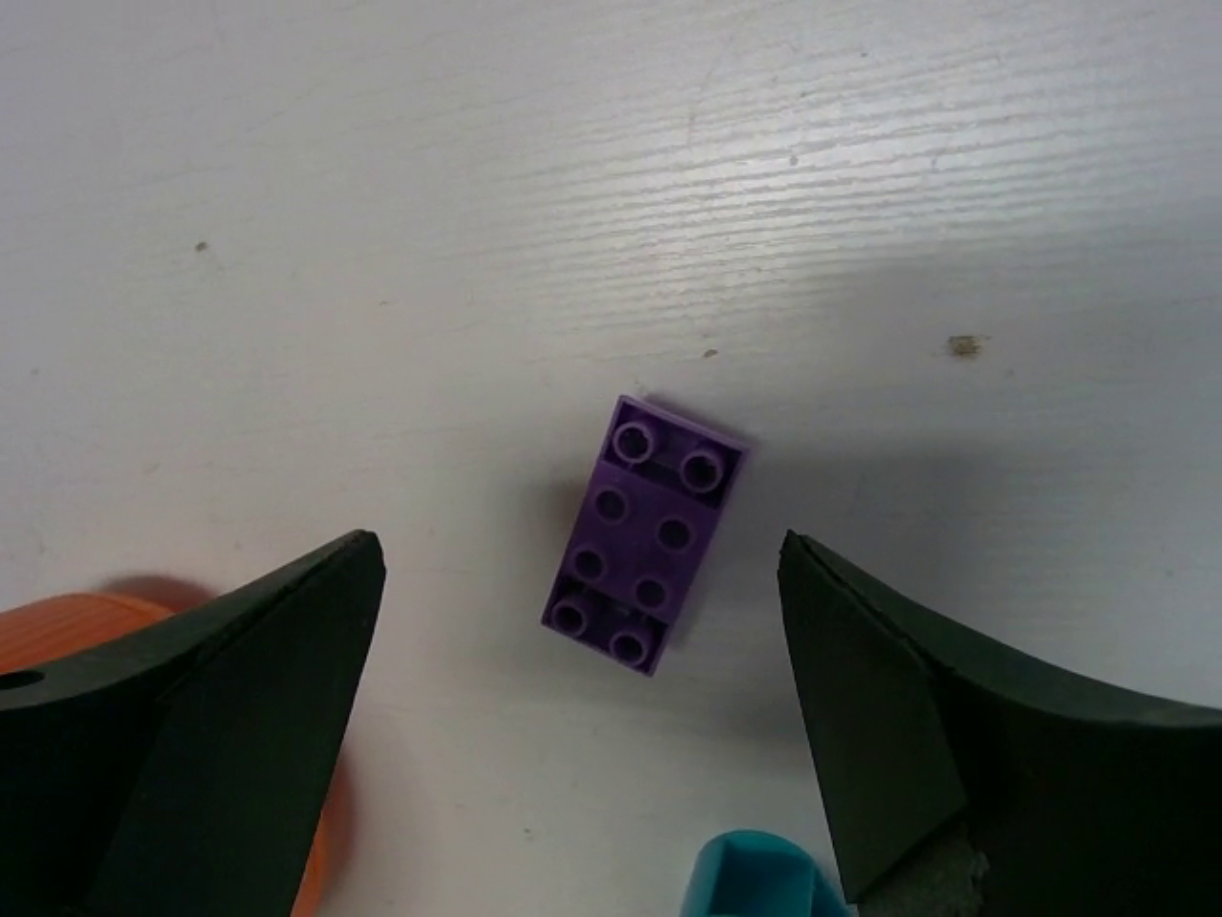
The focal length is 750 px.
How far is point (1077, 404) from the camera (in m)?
0.157
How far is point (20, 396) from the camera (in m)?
0.256
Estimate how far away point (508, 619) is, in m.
0.215
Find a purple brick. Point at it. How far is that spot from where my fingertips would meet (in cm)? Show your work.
Where the fingertips would meet: at (579, 553), depth ≈ 14.9 cm
Purple brick: at (642, 535), depth ≈ 17.5 cm
Ahead = object depth − fingertip depth = 17.5 − 14.9 = 2.6 cm
Right of the fingertips ≈ 1.3 cm
Down from the fingertips ≈ -0.1 cm
Total distance = √(ahead² + right² + down²) = √(2.6² + 1.3² + (-0.1)²) = 2.9 cm
